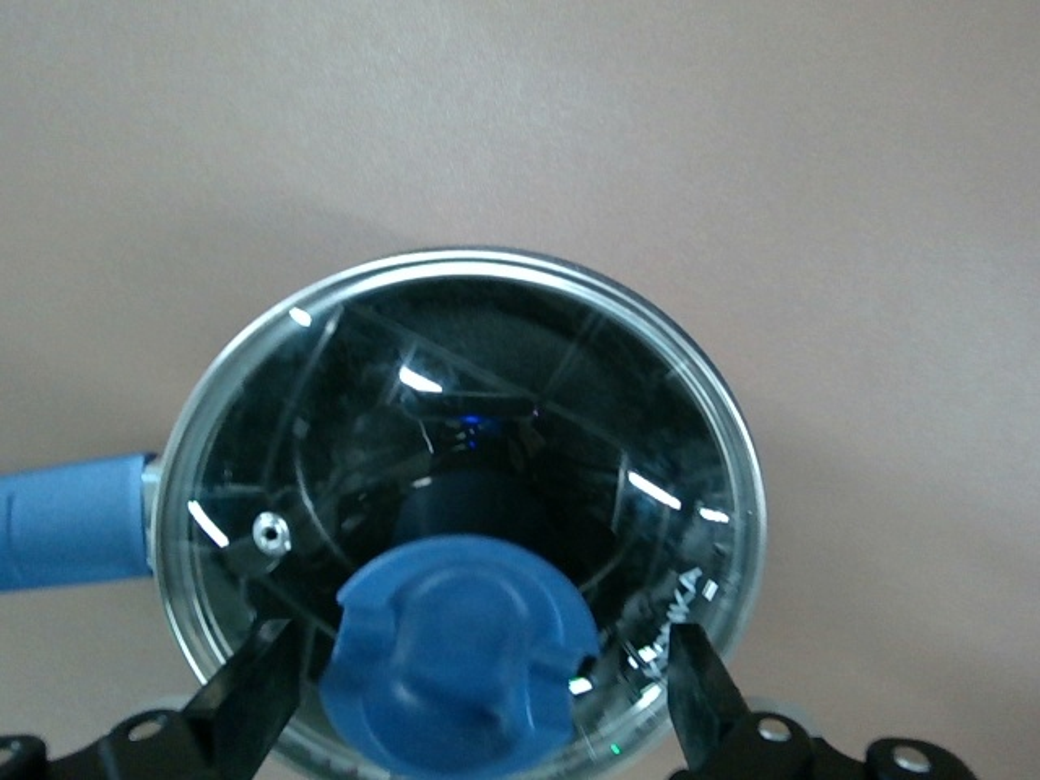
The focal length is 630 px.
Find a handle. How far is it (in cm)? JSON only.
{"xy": [70, 519], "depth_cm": 17.3}
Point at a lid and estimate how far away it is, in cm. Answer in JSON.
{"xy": [493, 394], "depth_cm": 17.8}
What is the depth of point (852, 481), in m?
0.272
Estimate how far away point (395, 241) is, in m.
0.238
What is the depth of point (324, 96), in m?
0.224
